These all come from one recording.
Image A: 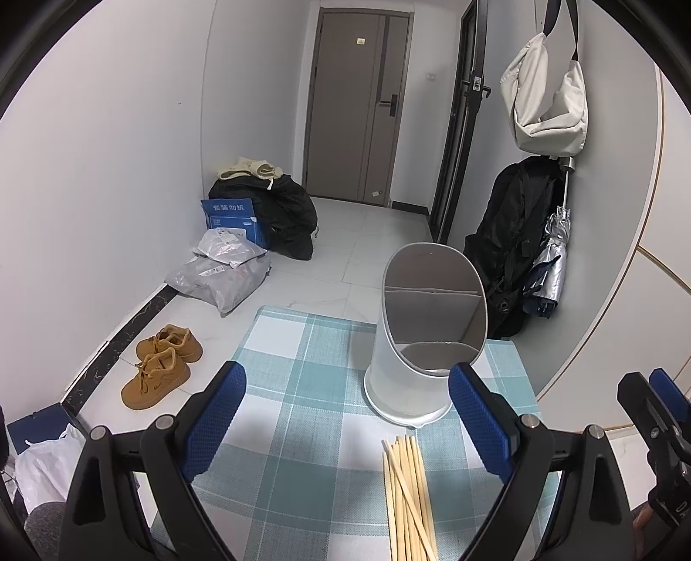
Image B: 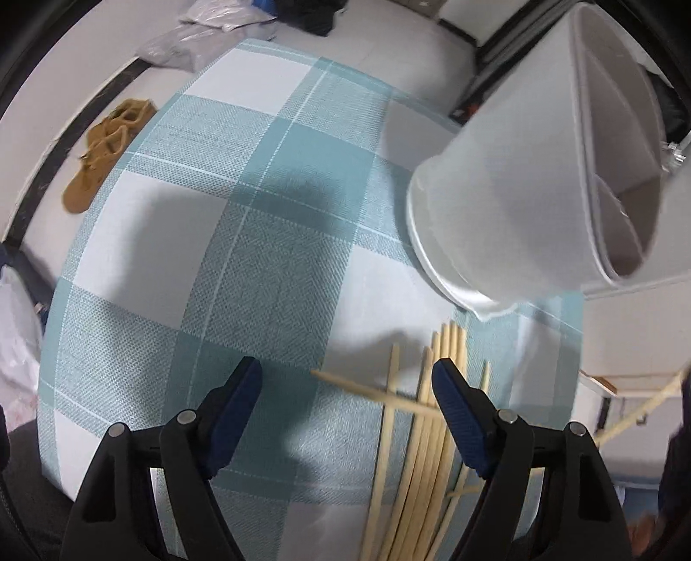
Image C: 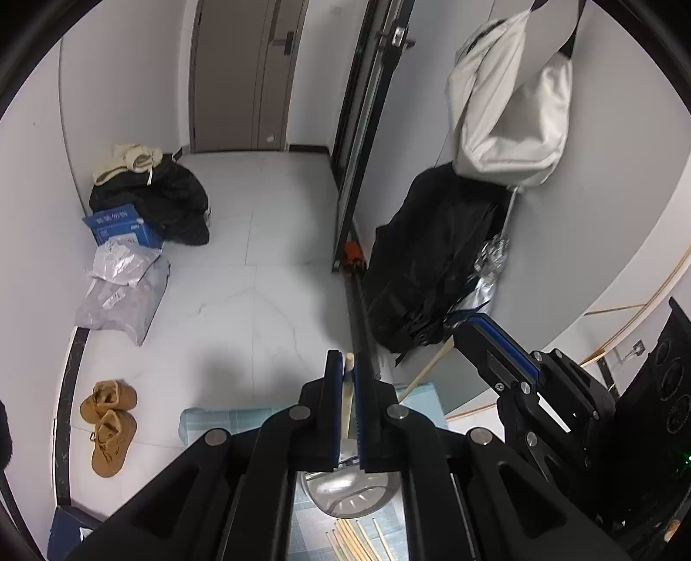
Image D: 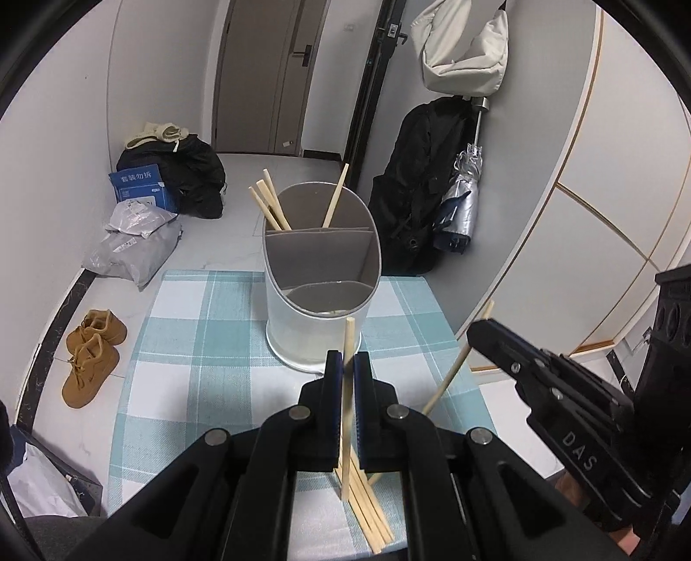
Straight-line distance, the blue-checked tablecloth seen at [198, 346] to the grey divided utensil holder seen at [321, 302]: 172mm.
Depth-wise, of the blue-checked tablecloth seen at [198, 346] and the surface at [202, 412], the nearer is the surface at [202, 412].
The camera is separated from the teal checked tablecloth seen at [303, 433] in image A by 253mm.
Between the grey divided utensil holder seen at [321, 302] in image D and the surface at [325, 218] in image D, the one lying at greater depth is the surface at [325, 218] in image D.
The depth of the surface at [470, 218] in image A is 1062mm.
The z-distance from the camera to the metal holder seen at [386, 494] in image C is 234mm.
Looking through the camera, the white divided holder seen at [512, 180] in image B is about 92mm away.
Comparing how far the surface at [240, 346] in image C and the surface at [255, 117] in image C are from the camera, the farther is the surface at [255, 117] in image C.
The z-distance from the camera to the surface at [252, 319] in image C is 965mm.
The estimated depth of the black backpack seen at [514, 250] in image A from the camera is 464mm.
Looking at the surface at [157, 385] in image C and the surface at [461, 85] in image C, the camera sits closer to the surface at [461, 85] in image C.
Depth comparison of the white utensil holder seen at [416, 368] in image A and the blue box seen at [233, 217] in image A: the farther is the blue box.
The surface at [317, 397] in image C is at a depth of 84mm.
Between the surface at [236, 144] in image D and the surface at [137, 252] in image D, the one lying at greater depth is the surface at [236, 144] in image D.
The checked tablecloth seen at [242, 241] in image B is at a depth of 127mm.
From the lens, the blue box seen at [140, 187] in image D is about 909mm away.
